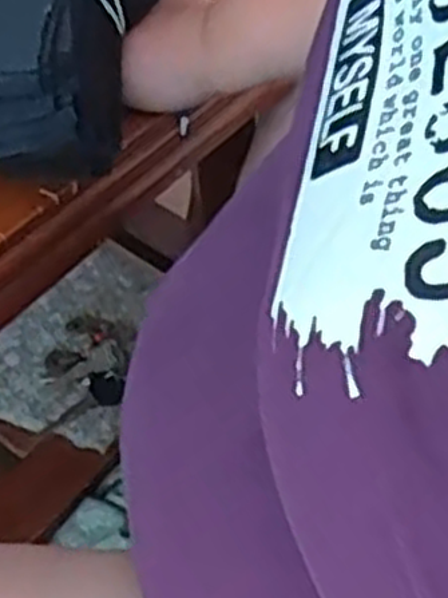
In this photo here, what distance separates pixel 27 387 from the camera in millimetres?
804

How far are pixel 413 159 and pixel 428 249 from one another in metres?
0.030

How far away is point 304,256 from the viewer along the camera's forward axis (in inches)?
10.27

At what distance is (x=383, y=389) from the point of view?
0.219 metres

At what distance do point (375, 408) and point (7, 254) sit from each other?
1.009 feet

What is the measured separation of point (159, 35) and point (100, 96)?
7.9cm

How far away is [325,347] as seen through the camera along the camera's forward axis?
9.27 inches

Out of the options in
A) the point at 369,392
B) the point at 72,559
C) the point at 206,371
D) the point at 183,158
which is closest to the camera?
the point at 369,392

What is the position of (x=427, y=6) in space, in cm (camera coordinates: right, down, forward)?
(5.5, -8.0, 26.7)

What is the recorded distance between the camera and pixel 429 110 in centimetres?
25.5

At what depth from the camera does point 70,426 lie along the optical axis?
789 millimetres

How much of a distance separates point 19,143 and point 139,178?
118 millimetres

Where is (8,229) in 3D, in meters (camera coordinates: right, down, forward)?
(-0.110, -0.036, 0.485)

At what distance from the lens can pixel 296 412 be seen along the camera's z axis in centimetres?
24.1

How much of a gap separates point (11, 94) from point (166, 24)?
132 mm

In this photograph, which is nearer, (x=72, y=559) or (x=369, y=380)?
(x=369, y=380)

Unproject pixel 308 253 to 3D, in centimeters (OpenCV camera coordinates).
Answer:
(2.2, -1.2, 26.0)

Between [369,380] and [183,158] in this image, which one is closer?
[369,380]

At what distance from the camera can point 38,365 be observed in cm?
81.7

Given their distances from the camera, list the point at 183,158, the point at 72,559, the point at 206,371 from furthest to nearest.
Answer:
1. the point at 183,158
2. the point at 72,559
3. the point at 206,371

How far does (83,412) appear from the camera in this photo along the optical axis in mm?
791

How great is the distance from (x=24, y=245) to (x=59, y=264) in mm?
33
